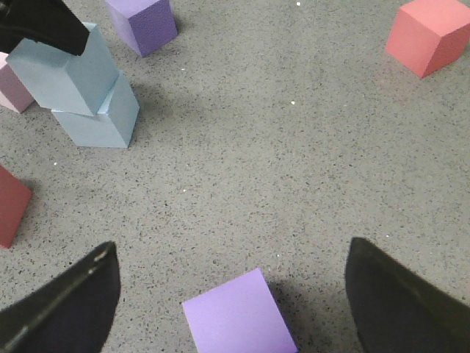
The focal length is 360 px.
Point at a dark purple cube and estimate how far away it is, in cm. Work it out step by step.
Location: (143, 24)
Edge pixels: (117, 30), (172, 14)
Span in the image = √((172 - 117)² + (30 - 14)²) = 57 px
Real span ≈ 7.8 cm
Distance from the camera = focal length × real span / span in the image = 360 × 7.8 / 57 = 49.3 cm
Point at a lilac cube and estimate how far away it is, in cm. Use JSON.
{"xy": [239, 312], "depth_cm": 25.1}
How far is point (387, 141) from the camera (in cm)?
38.7
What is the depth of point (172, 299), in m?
0.318
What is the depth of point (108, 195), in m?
0.376
